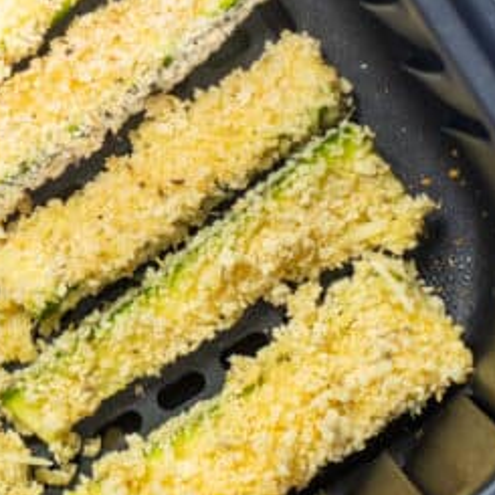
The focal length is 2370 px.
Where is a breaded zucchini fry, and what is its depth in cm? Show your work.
Position in the image: (225, 275)
Edges: (13, 417), (388, 168)
Size in pixels = √((388 - 13)² + (417 - 168)²) = 450 px
Real size ≈ 10.0 cm
Distance from the camera = focal length × real size / size in pixels = 2370 × 10.0 / 450 = 52.7 cm
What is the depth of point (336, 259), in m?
0.527
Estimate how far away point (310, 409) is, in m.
0.514
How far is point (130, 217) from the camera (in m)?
0.531
